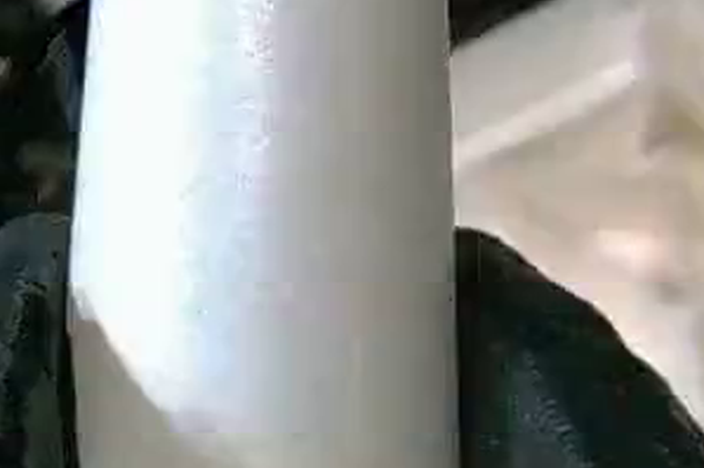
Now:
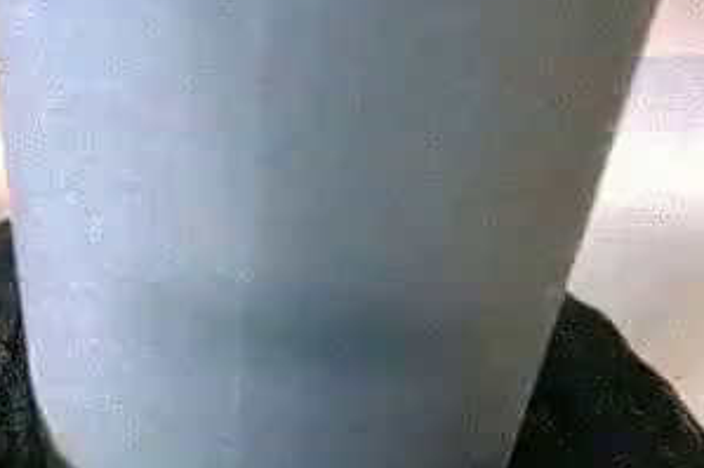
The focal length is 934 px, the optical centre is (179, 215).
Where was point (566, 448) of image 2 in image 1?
on the gripper
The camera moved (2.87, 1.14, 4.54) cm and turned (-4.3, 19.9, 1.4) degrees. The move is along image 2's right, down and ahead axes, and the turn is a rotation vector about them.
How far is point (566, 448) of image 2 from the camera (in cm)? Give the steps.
In image 1: it moves with the camera, so can't triangulate
Estimated depth ≈ 7.3 cm
